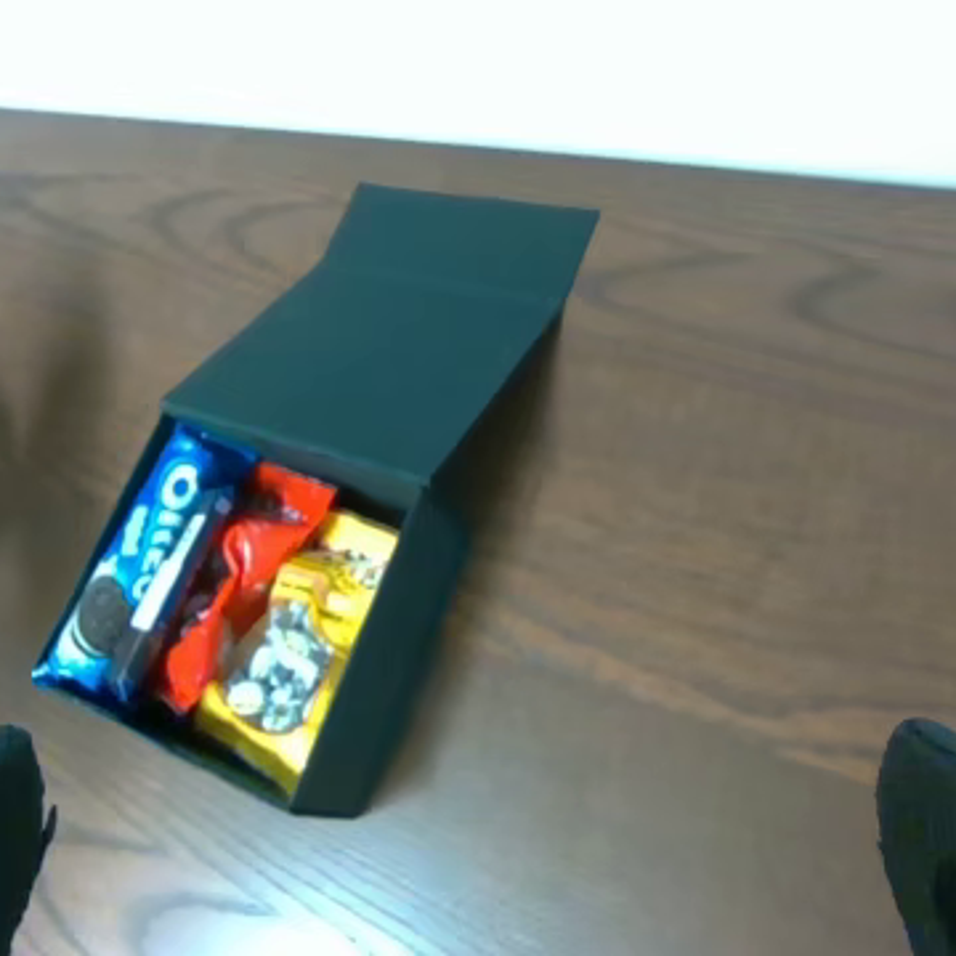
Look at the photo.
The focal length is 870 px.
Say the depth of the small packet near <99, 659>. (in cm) 48.9 centimetres
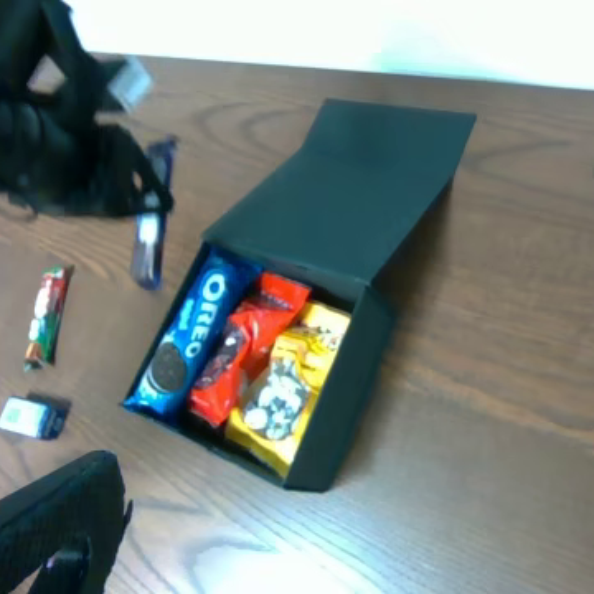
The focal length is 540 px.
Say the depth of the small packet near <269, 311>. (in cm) 52.0 centimetres
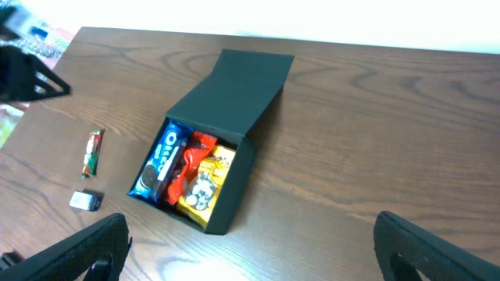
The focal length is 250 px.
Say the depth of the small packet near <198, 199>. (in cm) 48.0 centimetres
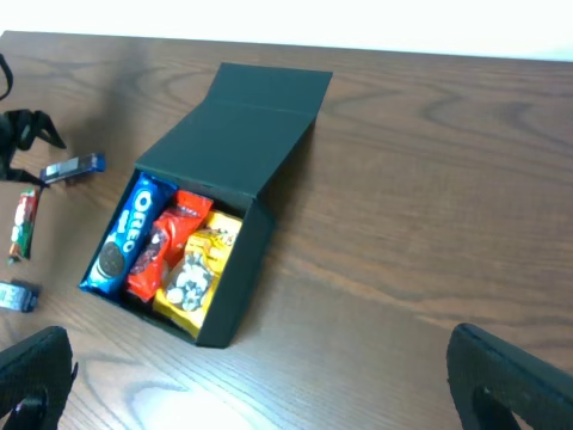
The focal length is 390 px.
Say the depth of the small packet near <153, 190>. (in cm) 53.5 centimetres
